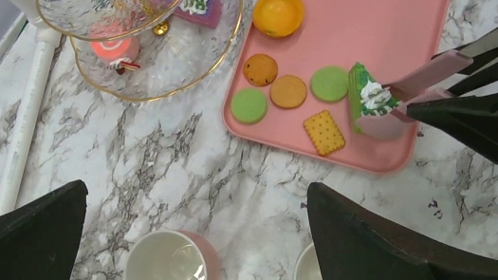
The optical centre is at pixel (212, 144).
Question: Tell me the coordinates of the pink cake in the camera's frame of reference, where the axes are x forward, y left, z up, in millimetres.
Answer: (484, 126, 123)

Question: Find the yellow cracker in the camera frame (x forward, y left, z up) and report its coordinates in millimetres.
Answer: (430, -129, 16)

